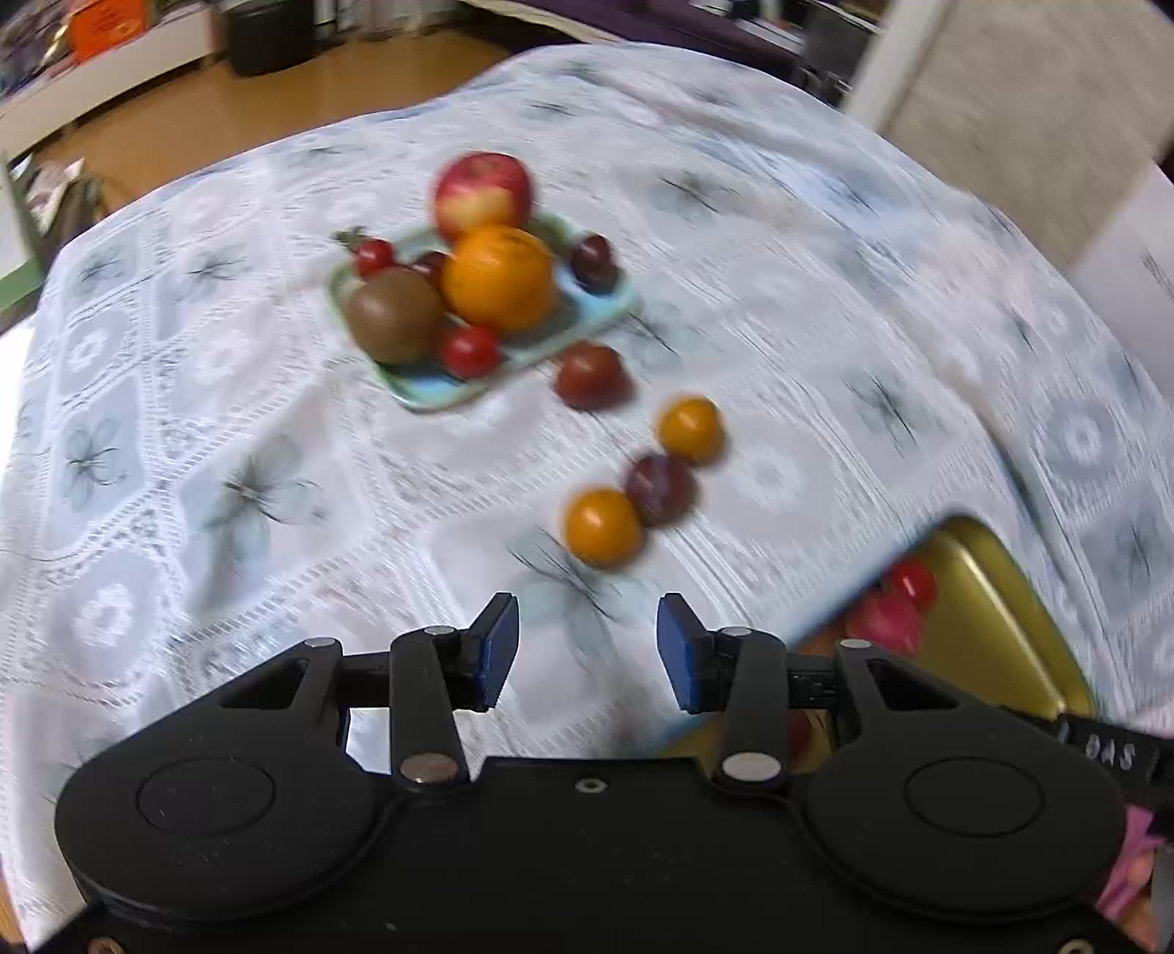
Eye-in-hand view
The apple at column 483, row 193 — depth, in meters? 0.311 m
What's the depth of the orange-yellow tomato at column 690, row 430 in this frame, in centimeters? 29.0 cm
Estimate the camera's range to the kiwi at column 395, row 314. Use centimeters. 28.3 cm
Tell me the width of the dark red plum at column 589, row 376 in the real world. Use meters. 0.044 m
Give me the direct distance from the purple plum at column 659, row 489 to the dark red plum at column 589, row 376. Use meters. 0.077 m
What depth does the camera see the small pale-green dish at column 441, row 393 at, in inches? 12.1 in
